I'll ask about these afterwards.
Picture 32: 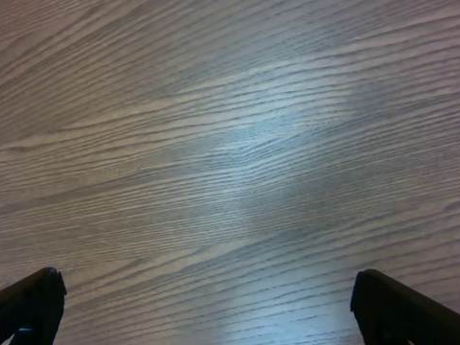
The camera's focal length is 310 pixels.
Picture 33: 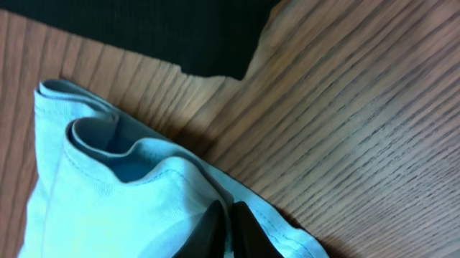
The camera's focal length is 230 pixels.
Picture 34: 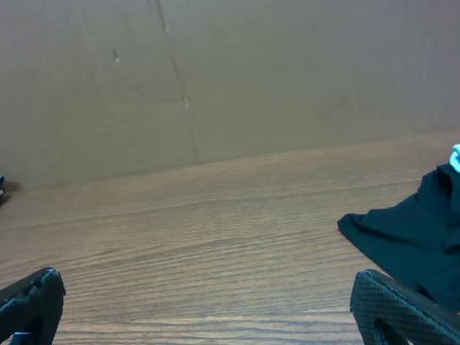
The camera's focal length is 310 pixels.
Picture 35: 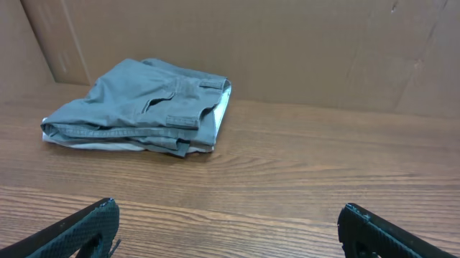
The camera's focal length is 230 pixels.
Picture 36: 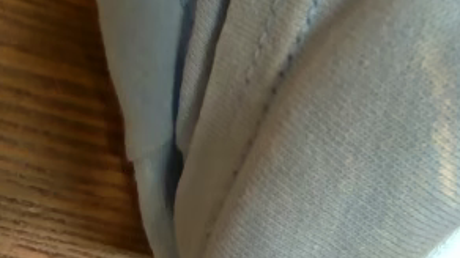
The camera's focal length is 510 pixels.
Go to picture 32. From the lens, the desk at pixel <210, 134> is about 0.318 m away.
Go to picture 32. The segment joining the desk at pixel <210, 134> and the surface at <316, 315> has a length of 0.206 m.
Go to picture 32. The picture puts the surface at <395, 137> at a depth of 0.292 m.
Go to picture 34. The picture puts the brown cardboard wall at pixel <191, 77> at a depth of 0.559 m.
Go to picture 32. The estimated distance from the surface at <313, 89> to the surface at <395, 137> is 0.086 m.
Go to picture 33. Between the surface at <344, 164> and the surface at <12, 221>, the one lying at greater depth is the surface at <12, 221>.
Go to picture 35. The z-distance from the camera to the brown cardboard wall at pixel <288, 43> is 0.528 m.
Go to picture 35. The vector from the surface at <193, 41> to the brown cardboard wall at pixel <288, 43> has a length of 0.221 m.
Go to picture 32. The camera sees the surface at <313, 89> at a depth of 0.302 m.
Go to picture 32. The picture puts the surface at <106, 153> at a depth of 0.336 m.
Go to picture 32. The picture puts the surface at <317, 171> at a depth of 0.303 m.
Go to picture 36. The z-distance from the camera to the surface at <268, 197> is 0.096 m.
